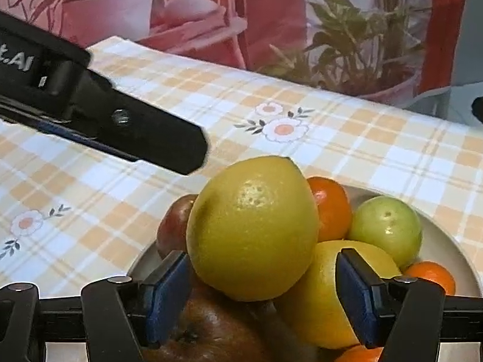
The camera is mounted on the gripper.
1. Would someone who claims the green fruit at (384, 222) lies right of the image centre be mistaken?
No
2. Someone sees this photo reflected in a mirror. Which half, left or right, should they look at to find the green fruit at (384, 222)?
Left
